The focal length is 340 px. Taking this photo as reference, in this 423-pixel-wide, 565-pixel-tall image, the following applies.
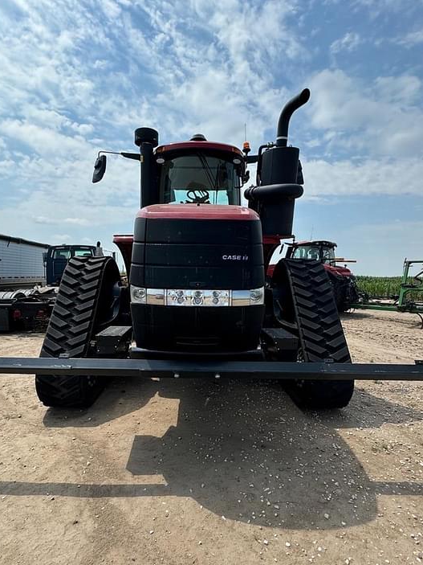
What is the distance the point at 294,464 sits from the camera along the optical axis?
2.73m

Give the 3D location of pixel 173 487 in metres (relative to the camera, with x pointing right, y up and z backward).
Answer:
(-0.28, -1.50, -2.44)

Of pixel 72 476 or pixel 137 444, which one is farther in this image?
pixel 137 444

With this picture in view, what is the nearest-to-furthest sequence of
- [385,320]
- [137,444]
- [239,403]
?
1. [137,444]
2. [239,403]
3. [385,320]

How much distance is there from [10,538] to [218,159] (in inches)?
149

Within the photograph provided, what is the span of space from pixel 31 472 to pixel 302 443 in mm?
2272

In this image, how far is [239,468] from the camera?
2.66m

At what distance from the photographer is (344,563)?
1.85 metres

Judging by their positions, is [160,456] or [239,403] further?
[239,403]

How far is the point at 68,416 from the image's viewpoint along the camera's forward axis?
345cm

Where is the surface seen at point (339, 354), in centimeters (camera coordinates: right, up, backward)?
(123, -69, -334)

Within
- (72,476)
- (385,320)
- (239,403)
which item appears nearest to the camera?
(72,476)

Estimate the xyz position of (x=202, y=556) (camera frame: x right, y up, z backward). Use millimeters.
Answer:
(-50, -1550, -1863)

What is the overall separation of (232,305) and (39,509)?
1961 mm

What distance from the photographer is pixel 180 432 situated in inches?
126

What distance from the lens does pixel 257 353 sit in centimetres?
292

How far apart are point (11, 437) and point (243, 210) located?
295 centimetres

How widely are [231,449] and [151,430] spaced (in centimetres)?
83

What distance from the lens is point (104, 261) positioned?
407 centimetres

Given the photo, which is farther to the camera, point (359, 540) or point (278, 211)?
point (278, 211)

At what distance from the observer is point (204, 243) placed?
2.81 metres

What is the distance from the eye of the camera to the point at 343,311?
13210 mm

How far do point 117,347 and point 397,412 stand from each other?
316 centimetres
